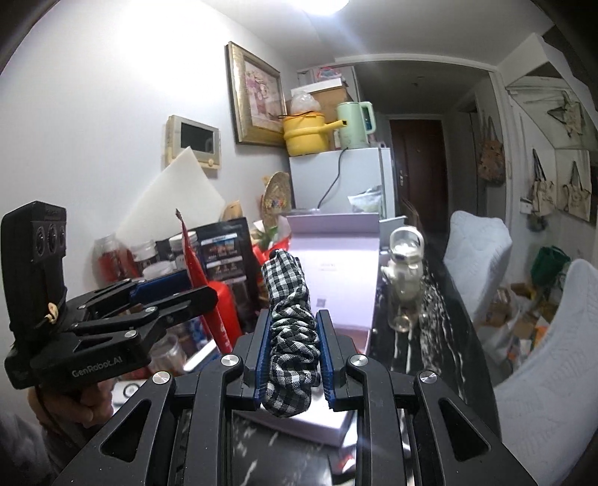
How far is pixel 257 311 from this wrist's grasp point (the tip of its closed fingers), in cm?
46.9

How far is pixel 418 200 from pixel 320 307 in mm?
3725

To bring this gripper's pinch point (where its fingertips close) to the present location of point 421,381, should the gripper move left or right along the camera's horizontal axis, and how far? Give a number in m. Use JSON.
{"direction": "right", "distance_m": 0.043}

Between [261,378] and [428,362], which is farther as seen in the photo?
[428,362]

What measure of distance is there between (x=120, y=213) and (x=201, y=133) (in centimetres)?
37.1

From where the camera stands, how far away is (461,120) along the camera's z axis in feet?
7.103

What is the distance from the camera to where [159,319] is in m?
0.115

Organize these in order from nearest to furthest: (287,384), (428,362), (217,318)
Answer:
(287,384), (217,318), (428,362)

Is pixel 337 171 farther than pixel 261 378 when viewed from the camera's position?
Yes

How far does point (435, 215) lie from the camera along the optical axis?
3.357 m

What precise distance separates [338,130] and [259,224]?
663mm

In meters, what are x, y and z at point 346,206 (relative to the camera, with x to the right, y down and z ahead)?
(0.254, -0.235, 1.094)

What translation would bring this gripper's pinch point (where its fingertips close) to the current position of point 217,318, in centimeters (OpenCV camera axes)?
(-5.6, 0.9, 2.5)

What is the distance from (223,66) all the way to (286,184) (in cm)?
60.6

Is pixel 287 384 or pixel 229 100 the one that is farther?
pixel 229 100

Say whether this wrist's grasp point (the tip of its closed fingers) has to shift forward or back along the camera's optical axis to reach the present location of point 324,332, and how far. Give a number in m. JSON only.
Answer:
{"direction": "back", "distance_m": 0.030}

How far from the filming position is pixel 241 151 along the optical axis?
2.864ft

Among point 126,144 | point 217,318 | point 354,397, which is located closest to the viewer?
point 354,397

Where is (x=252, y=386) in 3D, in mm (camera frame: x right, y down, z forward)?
(-14, 46, 70)

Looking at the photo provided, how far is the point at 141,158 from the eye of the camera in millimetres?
465

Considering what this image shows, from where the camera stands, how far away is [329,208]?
1127mm

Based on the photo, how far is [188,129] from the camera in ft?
1.874

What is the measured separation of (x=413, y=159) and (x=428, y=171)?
32.1cm

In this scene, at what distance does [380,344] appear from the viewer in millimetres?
443

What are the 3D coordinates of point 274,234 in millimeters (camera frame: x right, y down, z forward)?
(-72, -73, 813)

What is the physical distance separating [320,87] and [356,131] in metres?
0.387

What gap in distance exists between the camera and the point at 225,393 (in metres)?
0.065
